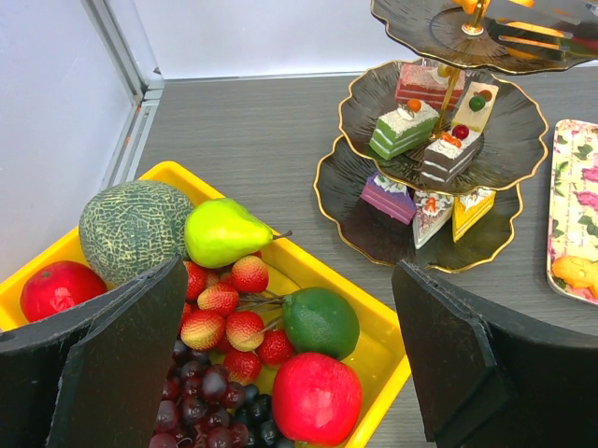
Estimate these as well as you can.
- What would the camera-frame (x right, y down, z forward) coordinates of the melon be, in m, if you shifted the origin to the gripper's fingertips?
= -0.154, -0.020, 0.194
